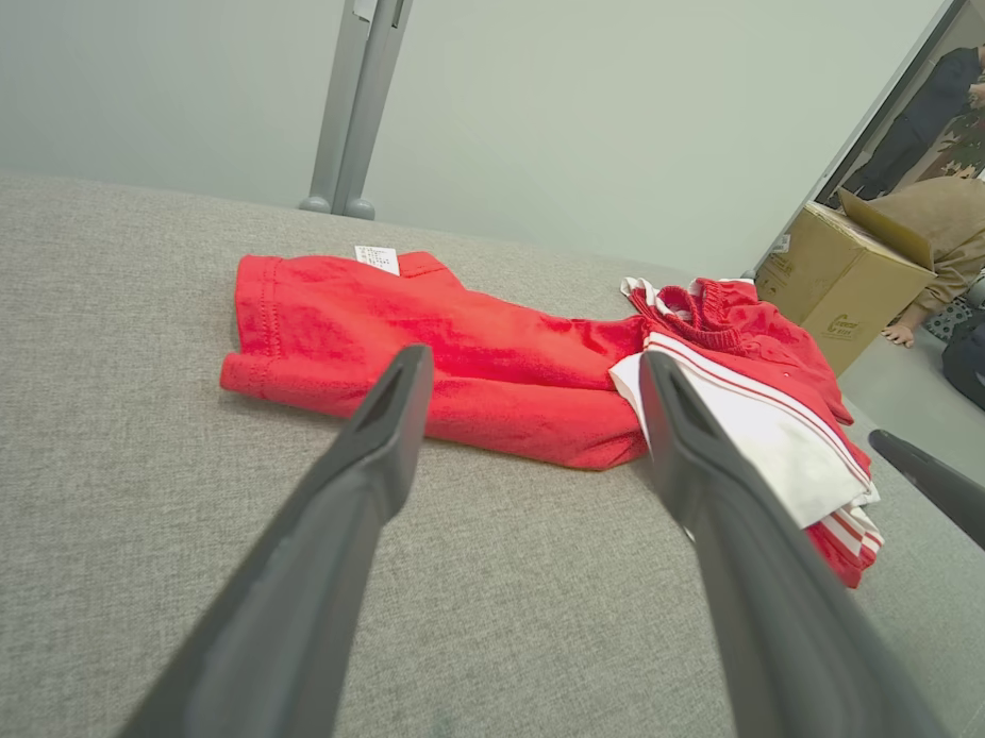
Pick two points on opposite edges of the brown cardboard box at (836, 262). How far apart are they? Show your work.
Real size ≈ 34.6 cm
Endpoints: (794, 221), (893, 318)
Apparent size = √((893 − 794)² + (318 − 221)²) = 139 px
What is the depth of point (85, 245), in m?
0.261
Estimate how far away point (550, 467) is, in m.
0.273
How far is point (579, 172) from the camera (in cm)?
89.4
